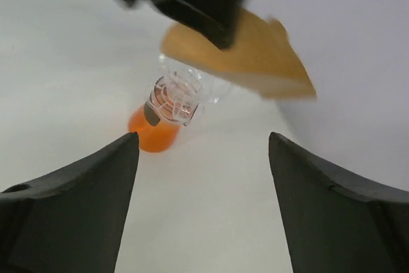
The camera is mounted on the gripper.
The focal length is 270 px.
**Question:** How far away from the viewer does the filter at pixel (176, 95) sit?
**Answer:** 0.372 meters.

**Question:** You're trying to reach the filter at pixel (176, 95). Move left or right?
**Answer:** Left.

